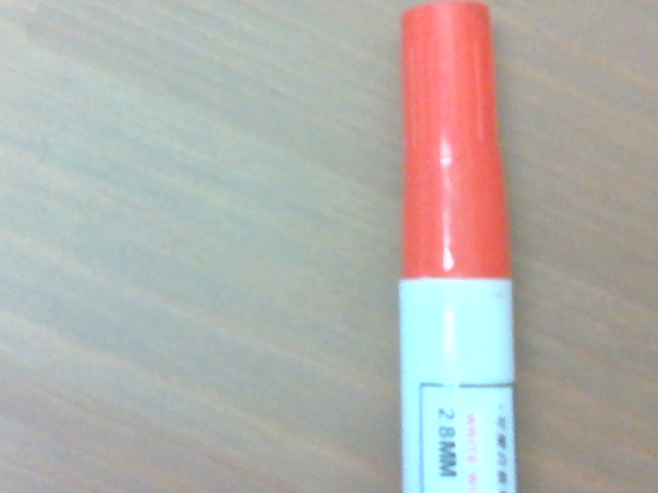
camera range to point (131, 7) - 15.5 centimeters
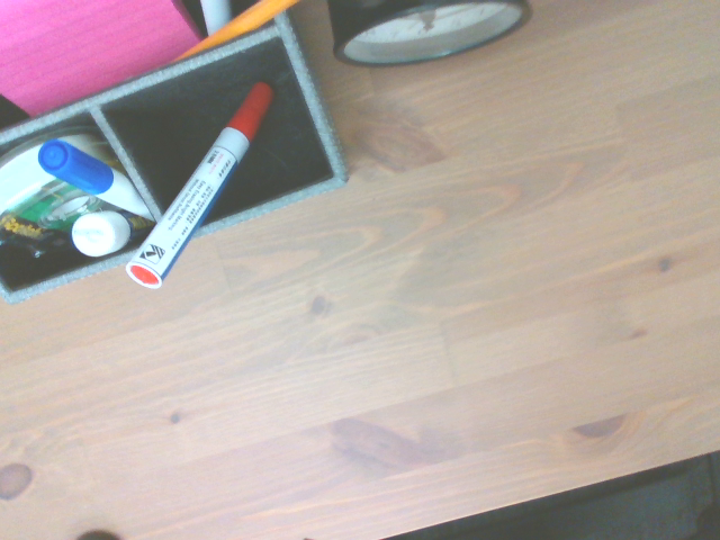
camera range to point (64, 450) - 42.6 centimeters
